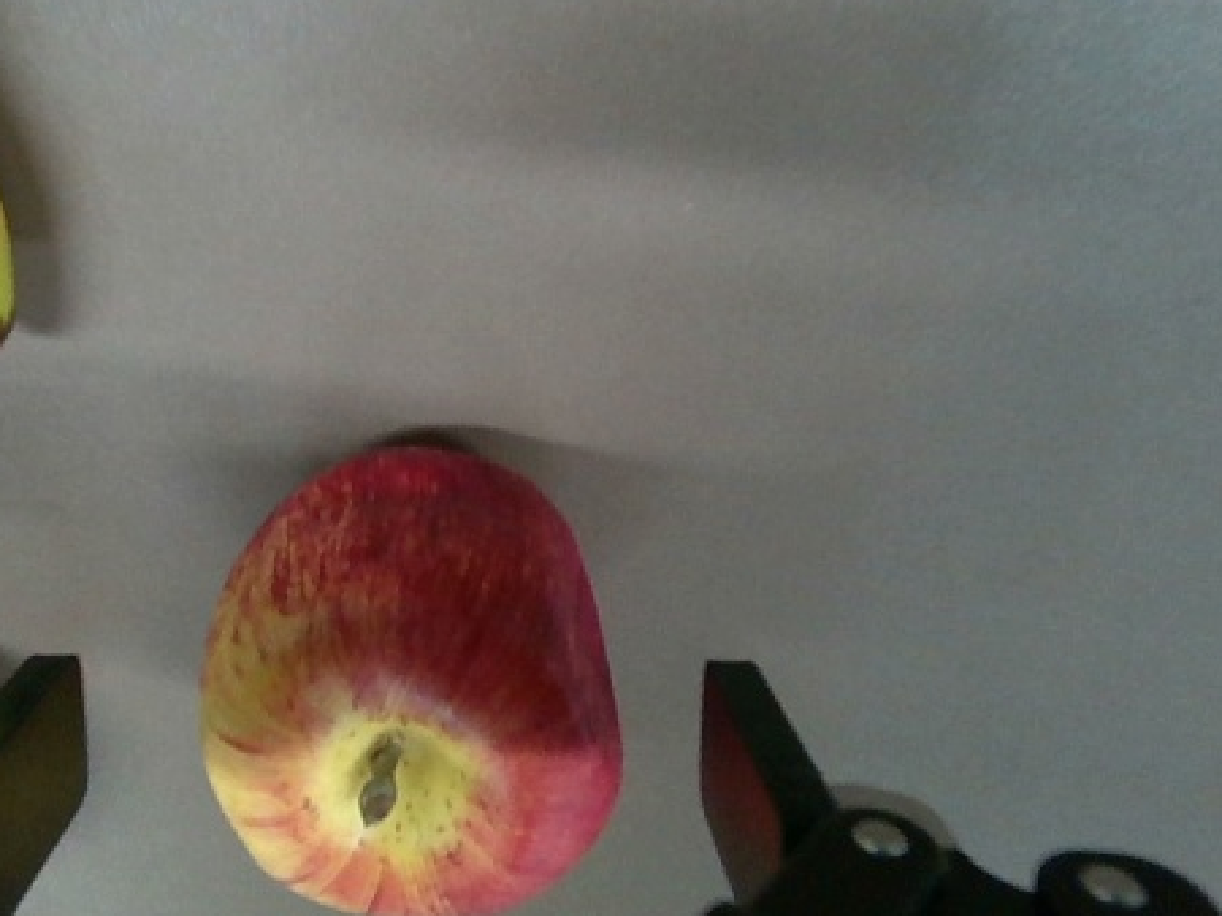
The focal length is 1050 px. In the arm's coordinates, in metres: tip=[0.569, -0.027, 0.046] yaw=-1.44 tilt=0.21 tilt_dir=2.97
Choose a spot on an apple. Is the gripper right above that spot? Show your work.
Apple: pixel (410, 684)
Where the gripper would land: (392, 717)
Offset right in the image ≈ 0.004 m
Offset up in the image ≈ 0.014 m
Image right, in the arm's axes = (cos(yaw), sin(yaw)) = (cos(-1.44), sin(-1.44)) = (0.130, -0.991)
Image up, in the arm's axes = (-sin(yaw), cos(yaw)) = (0.991, 0.130)
Move = offset right * image right + offset up * image up = 0.004 * (0.130, -0.991) + 0.014 * (0.991, 0.130) = (0.014, -0.002) m
Target = tip + move = (0.569, -0.027) + (0.014, -0.002) = (0.583, -0.029) m
Length of the move = sqrt(0.014^2 + (-0.002)^2) = 0.014 m
Lined up (within 0.02 m)? 0.014 < 0.02, so yes
